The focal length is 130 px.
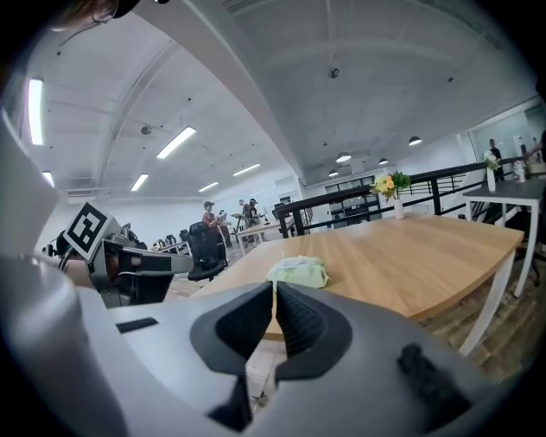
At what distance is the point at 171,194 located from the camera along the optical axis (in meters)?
4.821

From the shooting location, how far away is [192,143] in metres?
3.194

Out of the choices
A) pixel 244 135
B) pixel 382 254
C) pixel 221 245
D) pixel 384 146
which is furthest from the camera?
pixel 384 146

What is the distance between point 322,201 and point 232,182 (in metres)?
5.649

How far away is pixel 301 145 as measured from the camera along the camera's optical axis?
433.5cm

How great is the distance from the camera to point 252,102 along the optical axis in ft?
3.714

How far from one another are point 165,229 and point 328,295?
6061mm

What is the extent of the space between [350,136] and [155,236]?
813.3 centimetres

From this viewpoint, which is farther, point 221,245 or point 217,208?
point 217,208

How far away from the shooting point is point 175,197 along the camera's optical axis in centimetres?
504.3

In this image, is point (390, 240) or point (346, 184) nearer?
point (390, 240)

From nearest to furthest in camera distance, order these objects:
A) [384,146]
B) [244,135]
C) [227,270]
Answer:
[227,270] → [244,135] → [384,146]

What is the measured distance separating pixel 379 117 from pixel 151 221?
8.737 m

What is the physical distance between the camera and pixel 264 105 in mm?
1232

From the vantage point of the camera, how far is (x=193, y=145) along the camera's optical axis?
3.310 meters

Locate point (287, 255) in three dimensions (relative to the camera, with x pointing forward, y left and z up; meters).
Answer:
(0.636, -0.071, -0.183)

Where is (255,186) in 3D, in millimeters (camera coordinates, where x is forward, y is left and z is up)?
(5810, 803, 1430)

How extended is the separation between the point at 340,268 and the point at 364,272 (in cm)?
7.8

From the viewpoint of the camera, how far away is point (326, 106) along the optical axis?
262.9cm

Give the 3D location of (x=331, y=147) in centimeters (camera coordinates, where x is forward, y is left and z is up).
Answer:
(455.9, -230.3, 282.7)

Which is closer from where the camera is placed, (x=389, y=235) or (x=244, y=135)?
(x=389, y=235)

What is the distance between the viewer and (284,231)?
1.223 meters

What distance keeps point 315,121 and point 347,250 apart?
4111 millimetres
